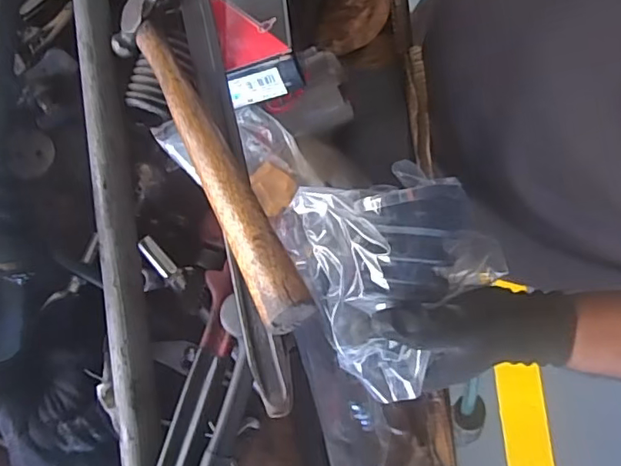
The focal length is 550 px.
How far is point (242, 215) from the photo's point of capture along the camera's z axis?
0.339 m

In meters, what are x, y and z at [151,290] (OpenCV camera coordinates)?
(-0.148, 0.053, 0.504)

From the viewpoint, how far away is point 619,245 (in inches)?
14.32

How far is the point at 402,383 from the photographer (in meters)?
0.421

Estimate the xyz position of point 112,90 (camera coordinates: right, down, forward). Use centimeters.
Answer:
(-17.9, -12.9, 47.3)

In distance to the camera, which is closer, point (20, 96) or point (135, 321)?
point (135, 321)

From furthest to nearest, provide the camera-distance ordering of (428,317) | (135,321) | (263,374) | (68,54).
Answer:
(68,54) → (135,321) → (428,317) → (263,374)

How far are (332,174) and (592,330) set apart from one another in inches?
8.97

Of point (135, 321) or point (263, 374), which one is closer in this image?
point (263, 374)

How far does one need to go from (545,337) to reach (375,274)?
128 millimetres

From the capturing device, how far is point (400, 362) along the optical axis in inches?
16.60

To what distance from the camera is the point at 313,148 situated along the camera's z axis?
1.599 ft

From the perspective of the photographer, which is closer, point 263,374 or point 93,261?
point 263,374

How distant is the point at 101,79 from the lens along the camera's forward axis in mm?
469

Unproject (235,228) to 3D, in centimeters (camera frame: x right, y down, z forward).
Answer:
(-4.8, -0.3, 33.9)

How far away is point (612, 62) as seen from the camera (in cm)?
25.7

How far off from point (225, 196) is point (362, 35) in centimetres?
28.6

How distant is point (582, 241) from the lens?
38.6 centimetres

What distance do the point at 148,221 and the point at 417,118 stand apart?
271 mm

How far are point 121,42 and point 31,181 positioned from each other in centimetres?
16.2

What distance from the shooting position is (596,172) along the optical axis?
31.2 centimetres

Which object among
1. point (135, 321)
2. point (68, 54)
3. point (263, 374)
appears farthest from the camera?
point (68, 54)

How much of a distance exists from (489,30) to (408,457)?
0.365 metres
